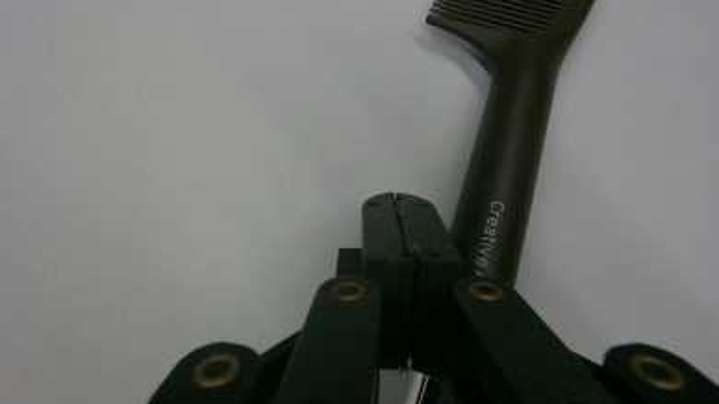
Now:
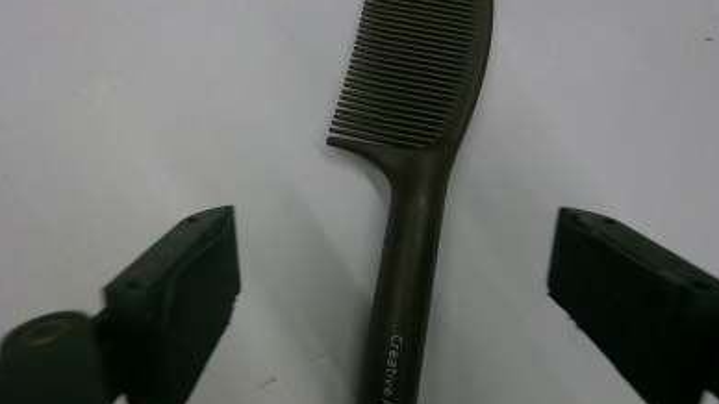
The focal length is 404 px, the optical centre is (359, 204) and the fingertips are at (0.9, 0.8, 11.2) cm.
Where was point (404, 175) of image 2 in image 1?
[509, 58]
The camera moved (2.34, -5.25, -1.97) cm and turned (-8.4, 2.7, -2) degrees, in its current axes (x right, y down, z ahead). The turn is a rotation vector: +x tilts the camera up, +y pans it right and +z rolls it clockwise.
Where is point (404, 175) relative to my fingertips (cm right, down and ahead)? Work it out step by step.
Same point in image 1: (509, 58)
Lens distortion: small
Without the rotation = (509, 58) rotated by (8.4, -2.7, 2) degrees = (503, -5)
Disparity in y = -5 - 175 = -180 px
Pixels from centre = -5 - 204 = -209 px
Depth = (focal length * move down - pixels from centre * move ahead) / disparity = (404 * (-5.25) - (-209) * (-1.97)) / (-180) = (-2121 - 411.73) / (-180) = -2532.73 / (-180) = 14.1 cm
Right of the camera = (x - centre x) * depth / focal length = (404 - 359) * 14.1 / 404 = 1.6 cm
Down from the camera = (y - centre y) * depth / focal length = (175 - 204) * 14.1 / 404 = -1.0 cm
From the fingertips = (right, down, depth) - fingertips = (1.6, -1.0, 14.1) - (0.9, 0.8, 11.2) = (0.7, -1.8, 2.9) cm
Between the fingers? no
